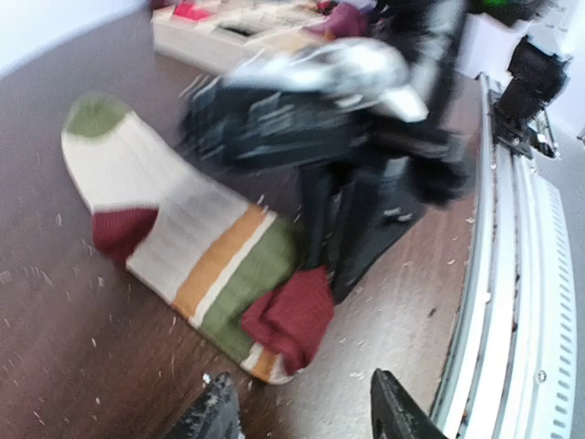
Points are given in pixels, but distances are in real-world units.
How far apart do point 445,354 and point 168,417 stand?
0.171 metres

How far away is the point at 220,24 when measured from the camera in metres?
0.318

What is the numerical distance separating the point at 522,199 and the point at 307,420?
315 mm

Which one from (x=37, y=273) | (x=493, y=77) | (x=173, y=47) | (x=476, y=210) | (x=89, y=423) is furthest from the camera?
(x=493, y=77)

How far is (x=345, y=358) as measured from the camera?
0.166 m

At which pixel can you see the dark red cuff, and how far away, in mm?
(289, 316), 136 mm

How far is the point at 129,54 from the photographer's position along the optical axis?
1.094ft

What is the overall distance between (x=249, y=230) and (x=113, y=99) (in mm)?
229

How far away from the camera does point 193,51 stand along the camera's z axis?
326mm

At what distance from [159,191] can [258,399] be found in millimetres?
158

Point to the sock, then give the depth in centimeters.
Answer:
[175,233], 19.3 centimeters

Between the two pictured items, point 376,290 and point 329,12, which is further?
point 329,12

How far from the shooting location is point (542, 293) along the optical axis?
0.699ft

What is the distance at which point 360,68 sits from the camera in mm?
84

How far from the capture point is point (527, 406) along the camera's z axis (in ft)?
0.501

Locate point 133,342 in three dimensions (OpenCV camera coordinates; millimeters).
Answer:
(-94, 65, 148)

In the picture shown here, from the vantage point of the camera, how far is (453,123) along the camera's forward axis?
1.155 feet

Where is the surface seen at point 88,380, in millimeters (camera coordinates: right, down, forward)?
(-118, 85, 129)

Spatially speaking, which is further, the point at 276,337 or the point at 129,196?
the point at 129,196
